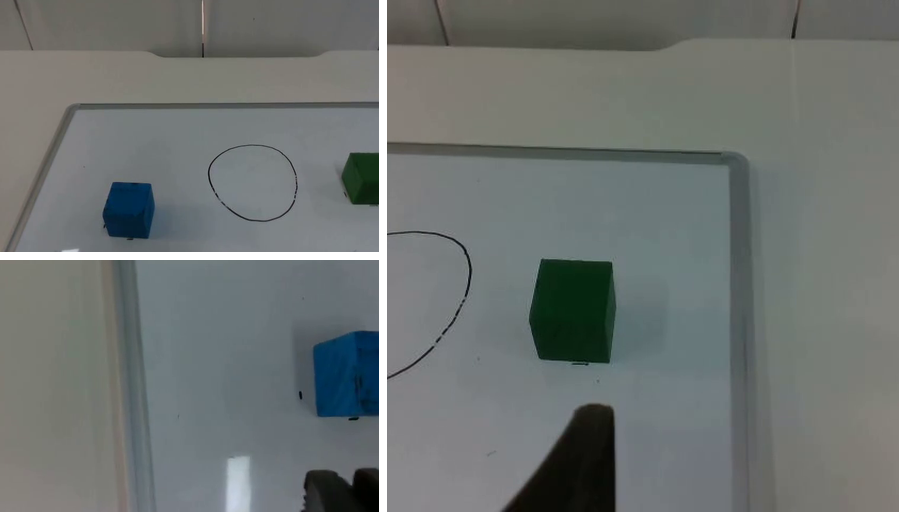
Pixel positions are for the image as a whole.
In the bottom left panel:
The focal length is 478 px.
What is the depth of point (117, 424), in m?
0.302
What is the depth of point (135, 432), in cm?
30.3
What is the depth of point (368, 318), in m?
0.350
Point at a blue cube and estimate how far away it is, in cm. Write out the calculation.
Location: (360, 373)
Opposite edges: (358, 331), (358, 416)
Span in pixels = 416 - 331 = 85 px
Real span ~ 5.0 cm
Distance = focal length * real span / span in pixels = 478 * 5.0 / 85 = 28.1 cm
